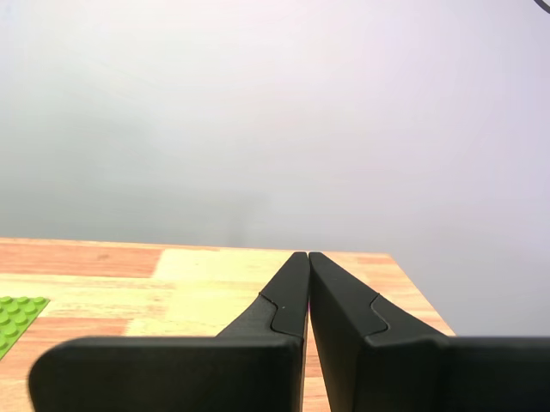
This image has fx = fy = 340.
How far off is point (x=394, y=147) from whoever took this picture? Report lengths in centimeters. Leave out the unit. 104.3
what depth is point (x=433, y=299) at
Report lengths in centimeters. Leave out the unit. 126.2
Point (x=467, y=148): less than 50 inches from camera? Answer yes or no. yes
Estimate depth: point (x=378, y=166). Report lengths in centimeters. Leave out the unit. 106.0
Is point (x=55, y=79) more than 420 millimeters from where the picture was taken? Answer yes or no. yes
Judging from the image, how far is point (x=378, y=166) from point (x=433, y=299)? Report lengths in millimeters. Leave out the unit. 580
